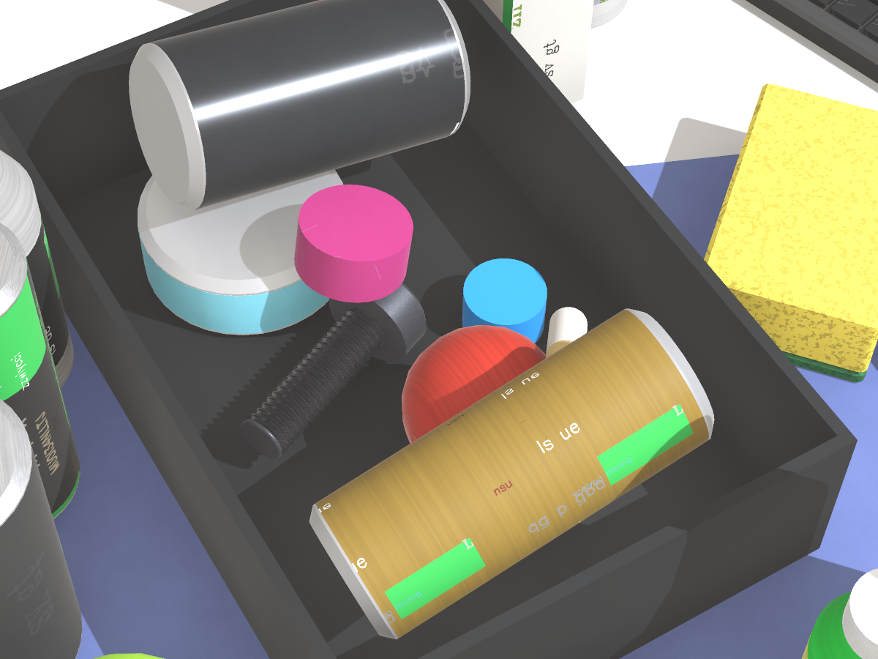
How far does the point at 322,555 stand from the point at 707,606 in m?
0.14

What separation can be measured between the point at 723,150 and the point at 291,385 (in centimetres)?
23.6

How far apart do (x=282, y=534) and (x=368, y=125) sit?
0.527 ft

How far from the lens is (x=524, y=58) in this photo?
75.8cm

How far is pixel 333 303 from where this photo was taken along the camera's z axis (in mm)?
749

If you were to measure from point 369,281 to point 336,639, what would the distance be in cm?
13.5

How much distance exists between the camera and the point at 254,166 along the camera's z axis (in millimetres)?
717

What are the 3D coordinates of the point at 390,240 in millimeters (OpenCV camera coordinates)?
(-18, -34, 718)

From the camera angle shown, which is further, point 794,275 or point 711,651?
point 794,275

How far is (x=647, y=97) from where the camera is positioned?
84.9 cm

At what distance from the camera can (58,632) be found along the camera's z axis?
0.65 metres

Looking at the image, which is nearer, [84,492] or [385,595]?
[385,595]

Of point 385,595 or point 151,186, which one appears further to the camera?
point 151,186

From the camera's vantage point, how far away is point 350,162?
750mm

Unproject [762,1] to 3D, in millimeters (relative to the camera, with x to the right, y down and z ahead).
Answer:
(150, -152, 875)

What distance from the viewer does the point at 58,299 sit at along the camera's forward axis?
72.7cm

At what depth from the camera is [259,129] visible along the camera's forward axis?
710 millimetres
